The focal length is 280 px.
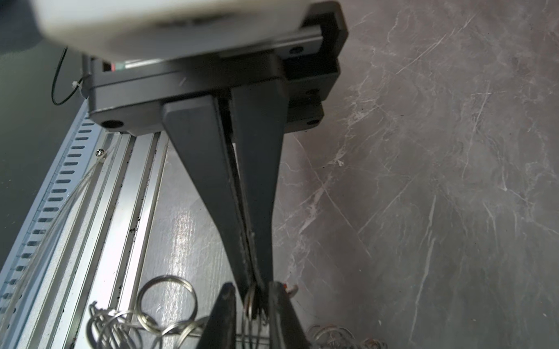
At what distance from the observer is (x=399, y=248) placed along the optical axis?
26.7 cm

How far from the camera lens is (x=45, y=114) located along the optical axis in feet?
1.112

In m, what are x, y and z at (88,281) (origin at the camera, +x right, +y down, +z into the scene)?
(-0.176, 0.091, 0.249)

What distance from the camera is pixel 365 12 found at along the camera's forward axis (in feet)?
1.450

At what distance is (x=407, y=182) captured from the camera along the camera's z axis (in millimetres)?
298

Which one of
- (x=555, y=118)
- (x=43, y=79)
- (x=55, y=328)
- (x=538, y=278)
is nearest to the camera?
(x=55, y=328)

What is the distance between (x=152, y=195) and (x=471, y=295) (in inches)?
11.74

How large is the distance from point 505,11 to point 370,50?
23.1 centimetres

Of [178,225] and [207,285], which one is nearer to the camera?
[207,285]

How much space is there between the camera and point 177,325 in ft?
0.765

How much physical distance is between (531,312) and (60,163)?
0.467 meters

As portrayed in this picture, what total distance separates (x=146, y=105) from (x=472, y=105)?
1.242 feet

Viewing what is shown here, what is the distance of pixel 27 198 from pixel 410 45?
520 mm

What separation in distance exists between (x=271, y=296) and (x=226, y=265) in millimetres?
177

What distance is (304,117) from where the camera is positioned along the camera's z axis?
144mm

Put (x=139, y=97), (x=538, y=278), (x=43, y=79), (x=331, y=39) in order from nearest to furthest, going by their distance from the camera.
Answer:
1. (x=139, y=97)
2. (x=331, y=39)
3. (x=538, y=278)
4. (x=43, y=79)

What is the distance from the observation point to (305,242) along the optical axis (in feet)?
0.877

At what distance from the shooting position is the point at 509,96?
35.3 centimetres

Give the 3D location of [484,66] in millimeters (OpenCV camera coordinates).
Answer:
(266, -136, 378)

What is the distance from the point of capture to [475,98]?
1.152ft

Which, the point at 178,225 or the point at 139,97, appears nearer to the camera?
the point at 139,97

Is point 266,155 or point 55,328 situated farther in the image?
point 55,328

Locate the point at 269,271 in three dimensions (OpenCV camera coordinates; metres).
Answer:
(-0.005, 0.034, 0.110)
